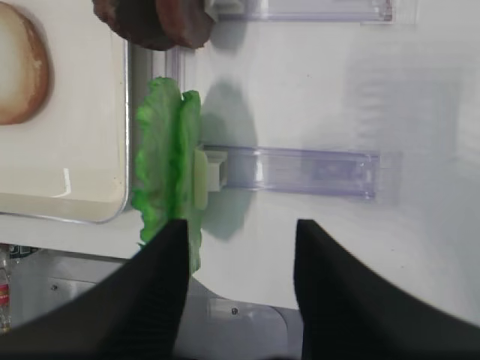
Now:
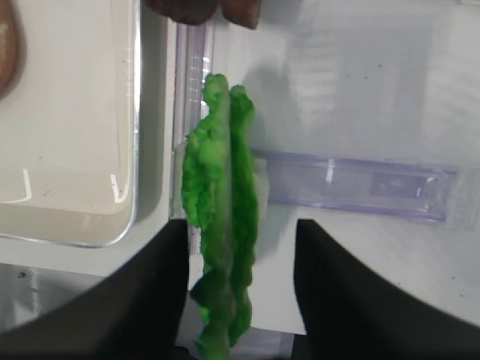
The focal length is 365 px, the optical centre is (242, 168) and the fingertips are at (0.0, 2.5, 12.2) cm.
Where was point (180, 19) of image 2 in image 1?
[147, 47]
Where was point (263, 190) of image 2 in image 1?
[213, 174]
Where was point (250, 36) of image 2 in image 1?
[211, 59]
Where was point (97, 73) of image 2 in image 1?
[102, 92]
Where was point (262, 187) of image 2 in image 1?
[211, 171]
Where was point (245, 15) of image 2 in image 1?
[181, 38]
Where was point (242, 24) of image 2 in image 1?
[184, 45]
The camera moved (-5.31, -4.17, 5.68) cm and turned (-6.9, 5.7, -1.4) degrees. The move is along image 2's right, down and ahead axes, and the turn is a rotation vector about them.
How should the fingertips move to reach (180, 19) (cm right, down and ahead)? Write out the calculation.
Same point in image 1: (147, 47)
Lens distortion: small
With the camera's turn undone = (147, 47) rotated by (6.9, -5.7, 1.4) degrees = (105, -12)
Parallax in x = 105 - 180 = -75 px
Pixels from centre = 105 - 242 = -137 px
Depth = (focal length * move right - pixels from centre * move ahead) / parallax = (365 * (-5.31) - (-137) * 5.68) / (-75) = (-1938.15 - (-778.16)) / (-75) = -1159.99 / (-75) = 15.5 cm
Right of the camera = (x - centre x) * depth / focal length = (180 - 242) * 15.5 / 365 = -2.6 cm
Down from the camera = (y - centre y) * depth / focal length = (19 - 168) * 15.5 / 365 = -6.3 cm
From the fingertips = (right, down, depth) - fingertips = (-2.6, -6.3, 15.5) - (0.0, 2.5, 12.2) = (-2.6, -8.8, 3.3) cm
Between the fingers? no
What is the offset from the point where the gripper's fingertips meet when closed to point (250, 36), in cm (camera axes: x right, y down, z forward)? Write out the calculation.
Same point in image 1: (211, 59)
Lens distortion: small
With the camera's turn undone = (211, 59) rotated by (6.9, -5.7, 1.4) degrees = (175, 6)
Parallax in x = 175 - 250 = -75 px
Pixels from centre = 175 - 242 = -67 px
Depth = (focal length * move right - pixels from centre * move ahead) / parallax = (365 * (-5.31) - (-67) * 5.68) / (-75) = (-1938.15 - (-380.56)) / (-75) = -1557.59 / (-75) = 20.8 cm
Right of the camera = (x - centre x) * depth / focal length = (250 - 242) * 20.8 / 365 = 0.5 cm
Down from the camera = (y - centre y) * depth / focal length = (36 - 168) * 20.8 / 365 = -7.5 cm
From the fingertips = (right, down, depth) - fingertips = (0.5, -7.5, 20.8) - (0.0, 2.5, 12.2) = (0.5, -10.0, 8.6) cm
Between the fingers? no
